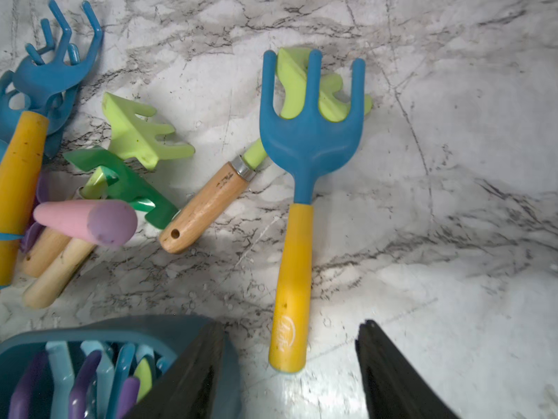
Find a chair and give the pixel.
There isn't a chair in this view.

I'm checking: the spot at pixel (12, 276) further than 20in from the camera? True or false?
false

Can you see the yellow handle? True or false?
true

